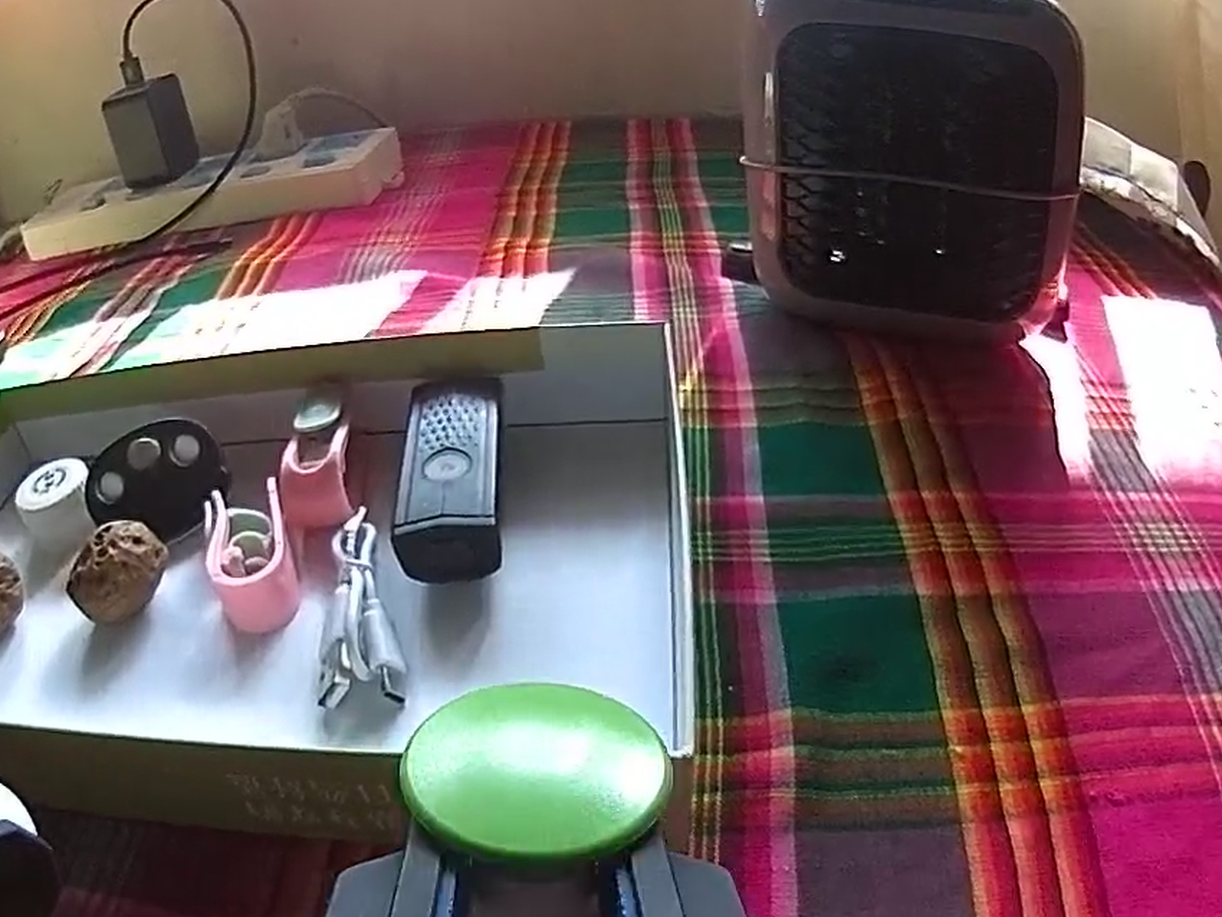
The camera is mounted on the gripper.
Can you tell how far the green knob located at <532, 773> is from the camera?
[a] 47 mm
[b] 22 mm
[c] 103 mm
c
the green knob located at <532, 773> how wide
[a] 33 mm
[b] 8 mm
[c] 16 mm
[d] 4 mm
a
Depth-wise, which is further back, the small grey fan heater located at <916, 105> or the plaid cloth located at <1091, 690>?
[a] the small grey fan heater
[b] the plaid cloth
a
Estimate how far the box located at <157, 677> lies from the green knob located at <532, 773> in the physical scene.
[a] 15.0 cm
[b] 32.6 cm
a
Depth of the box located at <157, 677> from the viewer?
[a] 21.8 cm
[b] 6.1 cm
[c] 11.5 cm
a
